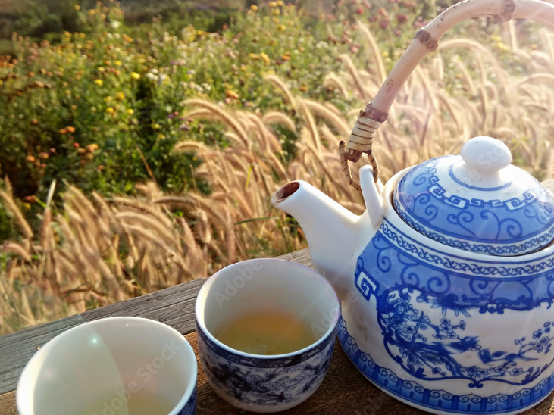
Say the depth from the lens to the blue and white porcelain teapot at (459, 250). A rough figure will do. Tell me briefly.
31 cm or so.

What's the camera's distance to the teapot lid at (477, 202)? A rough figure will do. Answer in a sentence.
It's about 32 cm away.

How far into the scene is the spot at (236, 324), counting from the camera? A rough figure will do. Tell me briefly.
36 cm.

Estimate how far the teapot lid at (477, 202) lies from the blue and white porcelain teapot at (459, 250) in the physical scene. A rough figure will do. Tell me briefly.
Around 3 cm, point to point.

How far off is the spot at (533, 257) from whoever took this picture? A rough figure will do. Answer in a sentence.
I'd estimate 31 cm.

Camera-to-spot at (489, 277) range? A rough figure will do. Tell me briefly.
About 31 cm from the camera.

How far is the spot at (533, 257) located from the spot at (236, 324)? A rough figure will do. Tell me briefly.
Roughly 15 cm.

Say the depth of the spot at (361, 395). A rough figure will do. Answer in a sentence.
Its depth is about 34 cm.

